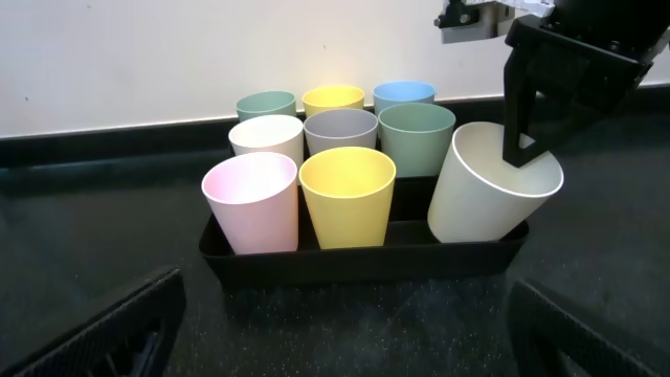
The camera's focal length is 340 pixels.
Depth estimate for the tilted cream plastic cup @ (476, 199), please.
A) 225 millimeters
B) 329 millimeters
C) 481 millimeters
A) 225 millimeters
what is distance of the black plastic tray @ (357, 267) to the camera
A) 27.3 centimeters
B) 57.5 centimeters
A) 27.3 centimeters
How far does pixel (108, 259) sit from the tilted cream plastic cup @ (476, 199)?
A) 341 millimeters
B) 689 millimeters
A) 341 millimeters
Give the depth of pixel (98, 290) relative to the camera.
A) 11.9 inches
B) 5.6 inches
A) 11.9 inches
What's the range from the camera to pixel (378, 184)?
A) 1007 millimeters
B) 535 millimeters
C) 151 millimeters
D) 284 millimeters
D) 284 millimeters
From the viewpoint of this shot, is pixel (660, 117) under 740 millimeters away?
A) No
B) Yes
B) Yes
